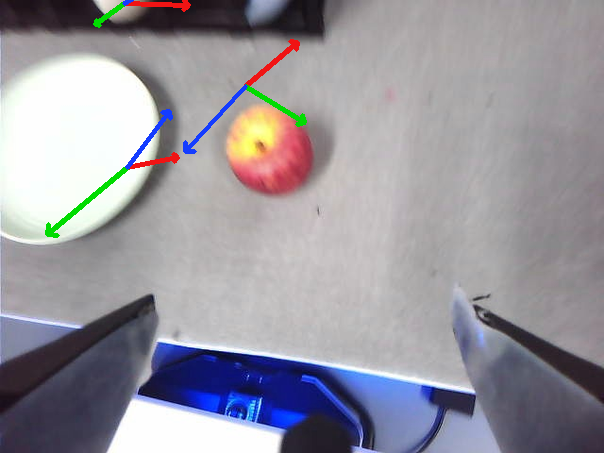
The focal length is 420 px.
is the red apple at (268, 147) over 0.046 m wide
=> yes
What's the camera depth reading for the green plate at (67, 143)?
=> around 0.438 m
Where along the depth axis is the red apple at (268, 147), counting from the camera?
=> around 0.339 m
